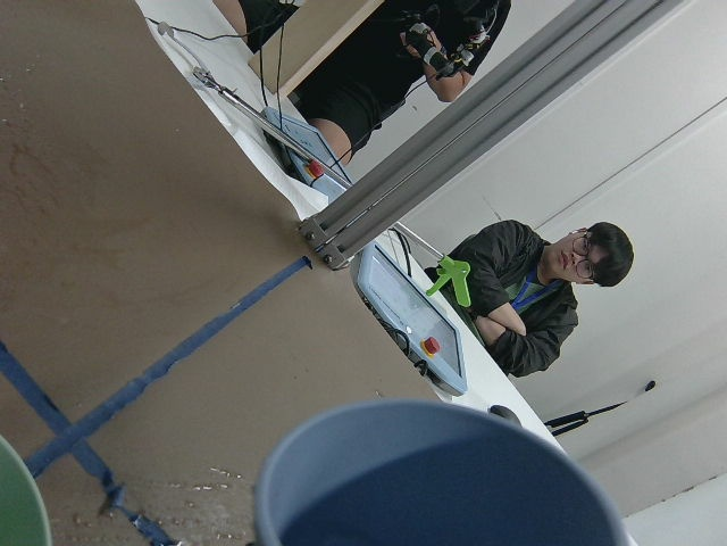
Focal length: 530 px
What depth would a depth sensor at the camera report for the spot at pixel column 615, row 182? 2332 millimeters
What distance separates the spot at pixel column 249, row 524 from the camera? 307 millimeters
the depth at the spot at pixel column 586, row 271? 1597 millimeters
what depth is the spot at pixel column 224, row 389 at 359 millimeters
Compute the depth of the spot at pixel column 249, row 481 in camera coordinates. 328 millimeters
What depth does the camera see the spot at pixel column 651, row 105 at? 2218 millimeters
